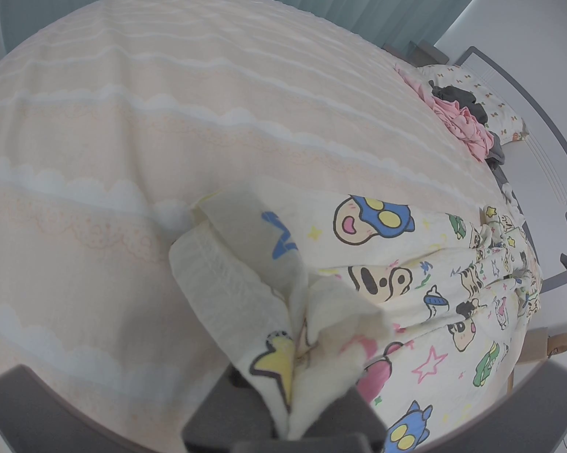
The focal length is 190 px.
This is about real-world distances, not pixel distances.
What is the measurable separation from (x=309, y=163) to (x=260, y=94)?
0.080 m

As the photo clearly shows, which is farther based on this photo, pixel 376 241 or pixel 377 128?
pixel 377 128

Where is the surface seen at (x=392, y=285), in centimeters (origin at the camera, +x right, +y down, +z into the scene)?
(7.7, 4.2, 12.0)

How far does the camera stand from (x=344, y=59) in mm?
293

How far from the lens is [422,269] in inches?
5.29

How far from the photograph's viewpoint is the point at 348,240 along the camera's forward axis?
0.127 metres

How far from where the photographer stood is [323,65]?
8.80 inches

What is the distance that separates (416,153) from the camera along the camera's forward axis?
0.656 feet

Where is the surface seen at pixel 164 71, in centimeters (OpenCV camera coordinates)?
(-10.2, -13.1, 11.4)

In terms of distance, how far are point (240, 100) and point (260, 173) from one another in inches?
2.81

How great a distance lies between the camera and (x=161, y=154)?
89 millimetres

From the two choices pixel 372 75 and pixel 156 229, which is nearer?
pixel 156 229

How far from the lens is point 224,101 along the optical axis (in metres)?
0.120

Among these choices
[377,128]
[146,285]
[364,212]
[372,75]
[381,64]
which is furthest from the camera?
[381,64]

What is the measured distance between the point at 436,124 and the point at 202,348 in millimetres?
567

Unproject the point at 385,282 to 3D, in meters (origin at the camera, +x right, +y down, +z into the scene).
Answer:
(0.070, 0.039, 0.119)

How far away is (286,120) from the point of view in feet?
0.439

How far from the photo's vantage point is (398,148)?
0.603 feet

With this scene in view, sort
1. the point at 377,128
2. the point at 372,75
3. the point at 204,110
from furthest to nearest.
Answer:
1. the point at 372,75
2. the point at 377,128
3. the point at 204,110

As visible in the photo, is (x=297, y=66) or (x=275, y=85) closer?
(x=275, y=85)

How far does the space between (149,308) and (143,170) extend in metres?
0.067

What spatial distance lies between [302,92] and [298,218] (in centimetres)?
13.3

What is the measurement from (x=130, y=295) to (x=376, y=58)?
0.813 meters
